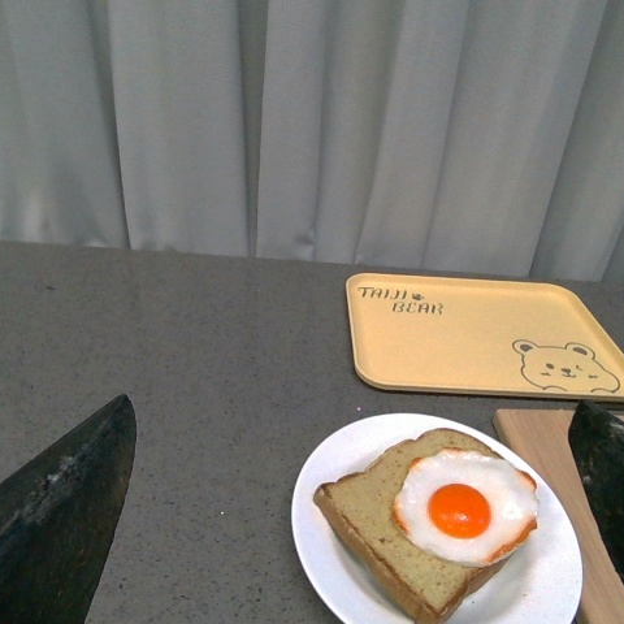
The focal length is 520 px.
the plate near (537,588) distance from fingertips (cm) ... 31.5
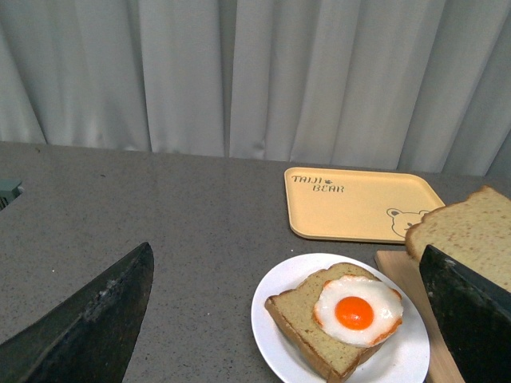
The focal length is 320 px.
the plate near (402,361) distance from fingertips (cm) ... 31.6
